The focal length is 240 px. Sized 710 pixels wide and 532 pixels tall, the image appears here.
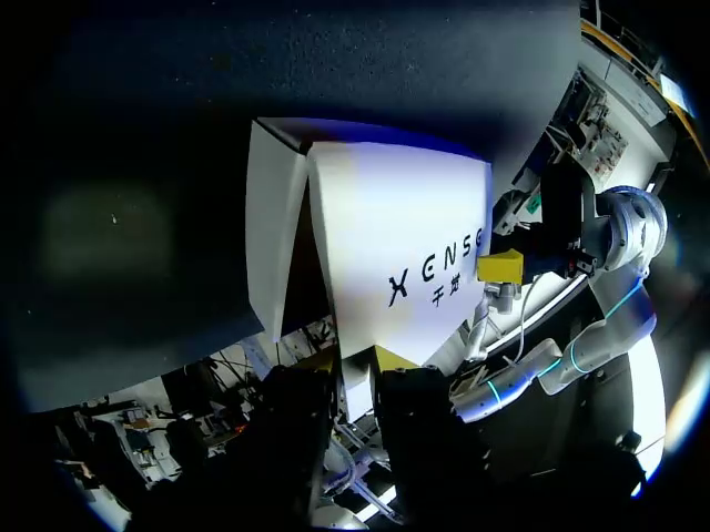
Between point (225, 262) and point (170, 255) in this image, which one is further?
point (225, 262)

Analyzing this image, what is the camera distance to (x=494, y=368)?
4.352 m

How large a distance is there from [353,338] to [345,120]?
110 millimetres

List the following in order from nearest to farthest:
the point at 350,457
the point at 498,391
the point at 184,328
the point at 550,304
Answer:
1. the point at 184,328
2. the point at 498,391
3. the point at 350,457
4. the point at 550,304

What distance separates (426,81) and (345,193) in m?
0.110

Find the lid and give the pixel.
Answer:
(389, 222)

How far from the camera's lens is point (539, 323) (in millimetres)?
3691

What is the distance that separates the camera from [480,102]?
0.162 metres

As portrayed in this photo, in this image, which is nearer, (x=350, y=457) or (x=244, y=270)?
(x=244, y=270)

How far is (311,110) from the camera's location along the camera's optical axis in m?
0.092

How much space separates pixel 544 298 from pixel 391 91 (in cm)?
531.7

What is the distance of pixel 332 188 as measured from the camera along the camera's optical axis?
0.075 meters

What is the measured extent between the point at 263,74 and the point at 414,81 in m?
0.092

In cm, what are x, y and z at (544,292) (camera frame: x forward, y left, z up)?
(362.1, -380.7, -64.3)

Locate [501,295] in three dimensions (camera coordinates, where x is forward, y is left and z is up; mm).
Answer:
(1264, -913, -220)

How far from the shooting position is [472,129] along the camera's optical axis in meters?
0.191

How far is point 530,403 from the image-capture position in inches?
100.00

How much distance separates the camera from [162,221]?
0.080m
